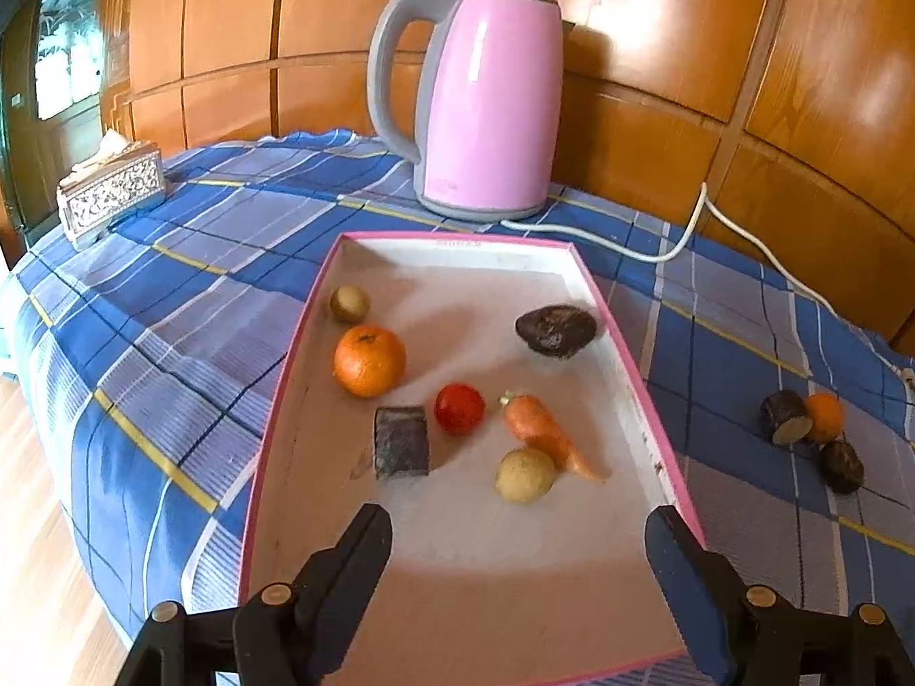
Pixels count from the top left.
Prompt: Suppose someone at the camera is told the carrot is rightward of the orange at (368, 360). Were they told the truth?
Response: Yes

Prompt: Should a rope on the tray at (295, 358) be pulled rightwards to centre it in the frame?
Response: Yes

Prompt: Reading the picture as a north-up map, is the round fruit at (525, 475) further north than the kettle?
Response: No

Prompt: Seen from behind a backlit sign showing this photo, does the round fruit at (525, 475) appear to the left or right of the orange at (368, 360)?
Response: Left

